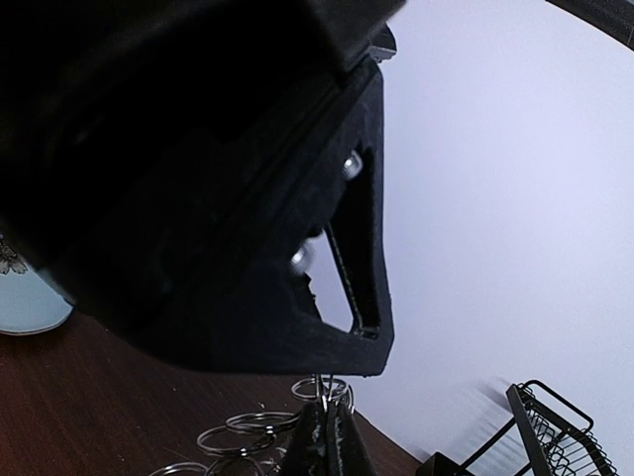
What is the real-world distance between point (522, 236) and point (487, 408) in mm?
313

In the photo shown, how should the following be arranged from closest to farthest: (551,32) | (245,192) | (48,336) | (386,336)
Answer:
(245,192), (386,336), (48,336), (551,32)

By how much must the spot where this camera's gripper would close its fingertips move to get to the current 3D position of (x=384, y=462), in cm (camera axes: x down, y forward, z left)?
(33.7, 39.1, -10.8)

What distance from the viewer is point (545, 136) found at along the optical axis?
0.499 m

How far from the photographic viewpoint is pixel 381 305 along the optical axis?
87 mm

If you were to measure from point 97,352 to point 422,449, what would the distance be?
579 millimetres

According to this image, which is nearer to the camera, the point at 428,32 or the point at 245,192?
the point at 245,192

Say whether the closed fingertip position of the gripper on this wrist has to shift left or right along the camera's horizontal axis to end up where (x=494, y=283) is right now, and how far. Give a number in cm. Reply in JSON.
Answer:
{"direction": "right", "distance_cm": 29.7}

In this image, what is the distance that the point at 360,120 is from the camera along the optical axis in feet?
0.200

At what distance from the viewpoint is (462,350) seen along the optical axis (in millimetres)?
532

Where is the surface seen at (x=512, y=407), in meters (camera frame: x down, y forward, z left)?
(0.237, 0.372, -0.265)

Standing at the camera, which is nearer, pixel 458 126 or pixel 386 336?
pixel 386 336

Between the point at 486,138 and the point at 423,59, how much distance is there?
0.690 ft

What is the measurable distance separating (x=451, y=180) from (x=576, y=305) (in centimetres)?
32.2

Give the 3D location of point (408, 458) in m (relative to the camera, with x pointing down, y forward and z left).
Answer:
(0.419, 0.521, -0.164)

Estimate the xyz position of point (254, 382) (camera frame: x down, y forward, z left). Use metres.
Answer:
(0.240, 0.507, 0.109)

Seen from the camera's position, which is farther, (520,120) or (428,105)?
(428,105)

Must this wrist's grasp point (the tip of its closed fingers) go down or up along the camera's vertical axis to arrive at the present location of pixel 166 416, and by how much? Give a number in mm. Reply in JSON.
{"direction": "down", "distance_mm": 168}

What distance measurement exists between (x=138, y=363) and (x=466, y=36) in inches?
32.05

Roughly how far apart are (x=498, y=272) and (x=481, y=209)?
0.369 feet

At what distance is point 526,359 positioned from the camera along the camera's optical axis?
48.5cm

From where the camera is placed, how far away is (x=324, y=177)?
0.055 metres

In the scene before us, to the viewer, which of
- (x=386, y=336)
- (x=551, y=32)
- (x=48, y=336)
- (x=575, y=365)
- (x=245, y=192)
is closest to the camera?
(x=245, y=192)

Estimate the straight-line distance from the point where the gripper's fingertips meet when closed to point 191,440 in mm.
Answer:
347

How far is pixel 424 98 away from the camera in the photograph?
593mm

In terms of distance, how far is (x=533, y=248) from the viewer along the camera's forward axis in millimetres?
500

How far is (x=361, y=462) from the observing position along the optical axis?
60 millimetres
